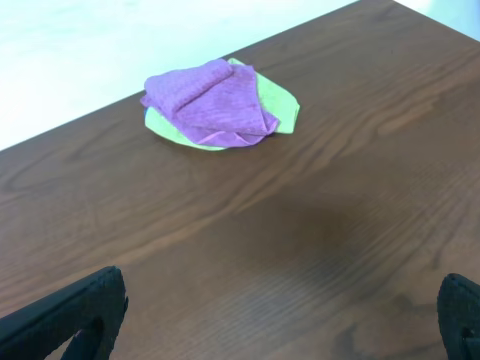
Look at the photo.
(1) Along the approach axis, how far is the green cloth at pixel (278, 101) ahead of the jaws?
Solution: 41.7 centimetres.
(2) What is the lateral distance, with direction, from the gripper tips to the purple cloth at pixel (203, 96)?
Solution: Left: 10.8 centimetres.
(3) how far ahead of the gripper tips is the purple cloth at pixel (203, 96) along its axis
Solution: 38.7 centimetres.
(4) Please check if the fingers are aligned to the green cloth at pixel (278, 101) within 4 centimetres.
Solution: Yes.
